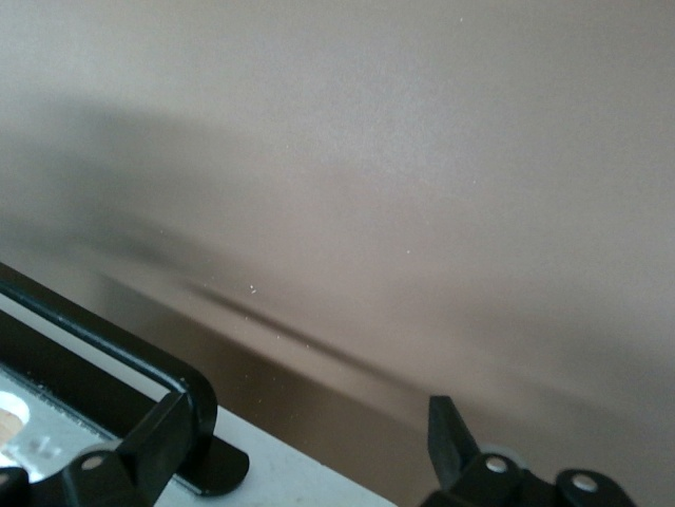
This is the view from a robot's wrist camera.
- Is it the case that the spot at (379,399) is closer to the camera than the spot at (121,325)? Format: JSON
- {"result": true}
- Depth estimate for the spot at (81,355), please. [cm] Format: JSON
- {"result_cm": 17.9}
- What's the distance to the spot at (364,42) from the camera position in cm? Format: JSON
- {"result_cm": 27.2}
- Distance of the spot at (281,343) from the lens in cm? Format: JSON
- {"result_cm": 31.3}
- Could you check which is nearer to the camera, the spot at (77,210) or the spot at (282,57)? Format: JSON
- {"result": "spot at (282,57)"}
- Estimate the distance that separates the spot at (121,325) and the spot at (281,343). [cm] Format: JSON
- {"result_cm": 16.0}
